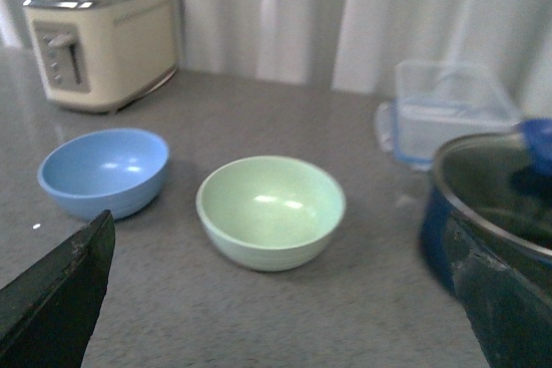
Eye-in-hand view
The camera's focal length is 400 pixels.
**Where is the green bowl at (269, 211) left-right relative to the gripper fingers, and how far? Use m.**
From here, 0.025 meters to the right.

**What is the depth gap between the gripper fingertips and the green bowl at (269, 211), along the approach direction only? Use m.**
0.250 meters along the approach axis.

**Lateral offset direction of the blue bowl at (105, 172) relative to the TCP: left or right?**
The blue bowl at (105, 172)? left.

**Give the along-axis distance from the fingertip plane to the blue bowl at (105, 172). Use m.**
Still 0.318 meters.

